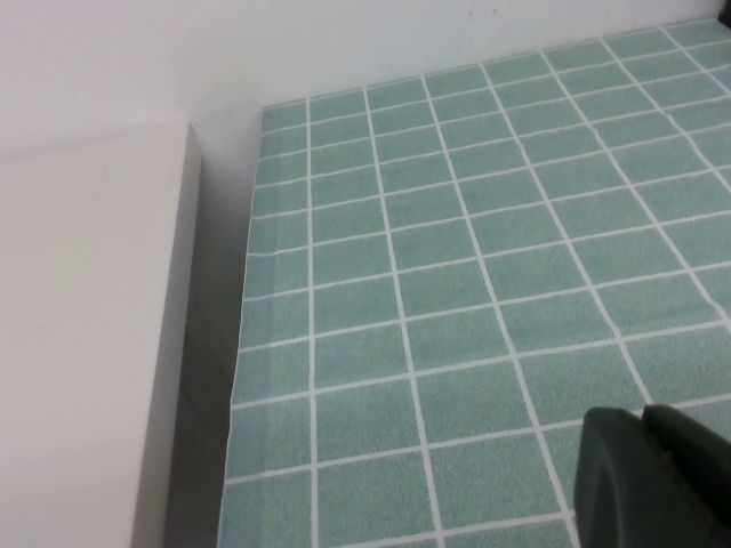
1. How far from the camera would you say the surface at 444,270 is? No need to be exact. Write numbers in words.
sixteen inches
2. I'm trying to tell which is farther from the camera, the surface at 384,214 or the surface at 498,409.
the surface at 384,214
3. Which is nearer in depth, the surface at 88,276 or the surface at 128,109?
the surface at 88,276
4. Check whether the distance from the camera to the surface at 231,180 exceeds 20 inches.
yes
5. What's the spatial distance between the surface at 356,324 and the surface at 88,276? No need to be exact. Write numbers in words.
seven inches
6. Depth reading at the surface at 356,324? No need to be exact. Write numbers in words.
fifteen inches
7. how far apart the surface at 444,270 and the surface at 231,180
No need to be exact. Write numbers in words.
eleven inches
8. How far off is the surface at 498,409 from the surface at 128,109? No need to be exact. Write numbers in words.
sixteen inches
